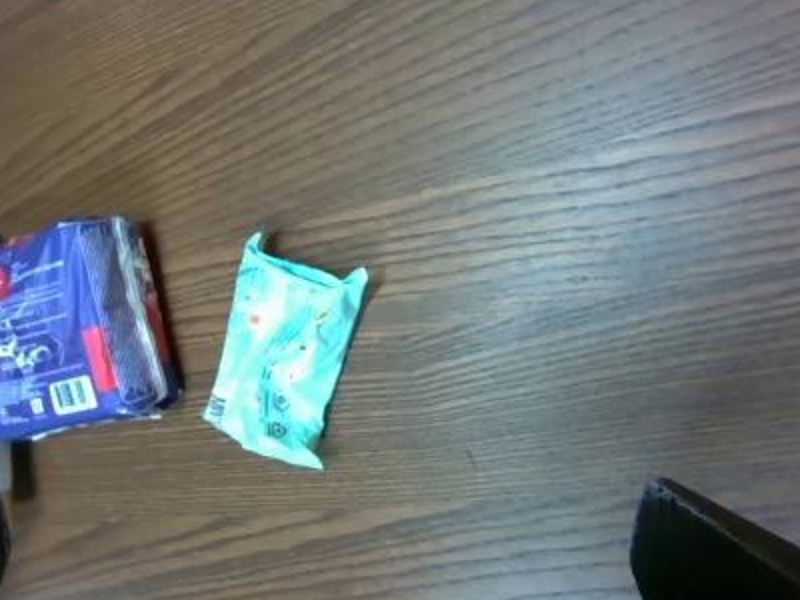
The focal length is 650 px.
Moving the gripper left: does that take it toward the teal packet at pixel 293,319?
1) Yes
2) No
1)
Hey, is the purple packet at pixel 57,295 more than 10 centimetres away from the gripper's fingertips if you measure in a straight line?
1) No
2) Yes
2)
